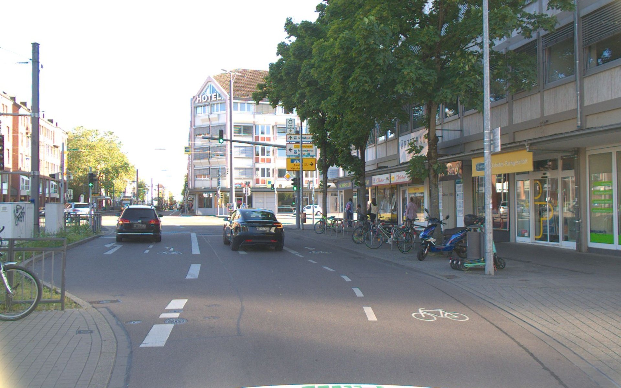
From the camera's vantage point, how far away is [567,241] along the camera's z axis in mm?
16607

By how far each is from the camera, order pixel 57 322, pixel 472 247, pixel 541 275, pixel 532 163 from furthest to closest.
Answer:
pixel 532 163 → pixel 472 247 → pixel 541 275 → pixel 57 322

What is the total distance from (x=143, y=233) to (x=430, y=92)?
12654 mm

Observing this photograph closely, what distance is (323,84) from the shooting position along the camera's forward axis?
1920 centimetres

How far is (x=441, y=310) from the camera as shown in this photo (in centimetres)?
760

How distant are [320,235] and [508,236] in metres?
9.29

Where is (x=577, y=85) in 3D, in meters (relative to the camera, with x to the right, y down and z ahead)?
(8.05, -3.10, 16.09)

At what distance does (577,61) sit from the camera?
15878mm

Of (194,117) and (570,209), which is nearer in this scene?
(570,209)

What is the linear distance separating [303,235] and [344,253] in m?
8.39

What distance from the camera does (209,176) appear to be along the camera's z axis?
77223 millimetres

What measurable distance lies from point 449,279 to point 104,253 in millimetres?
11169

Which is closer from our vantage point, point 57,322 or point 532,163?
point 57,322

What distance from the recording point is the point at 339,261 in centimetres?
1499

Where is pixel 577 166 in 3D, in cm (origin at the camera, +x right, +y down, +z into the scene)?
(793, -72, 1580)

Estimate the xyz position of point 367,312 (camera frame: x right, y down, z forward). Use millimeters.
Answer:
(740, 1656, 7460)

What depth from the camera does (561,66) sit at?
1790 centimetres

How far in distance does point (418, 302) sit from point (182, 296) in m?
3.93

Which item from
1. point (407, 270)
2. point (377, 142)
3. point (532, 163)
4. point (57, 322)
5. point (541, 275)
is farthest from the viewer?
point (377, 142)

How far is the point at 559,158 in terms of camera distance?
664 inches

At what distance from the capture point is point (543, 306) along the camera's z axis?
25.6 ft

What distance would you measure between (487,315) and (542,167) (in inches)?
537
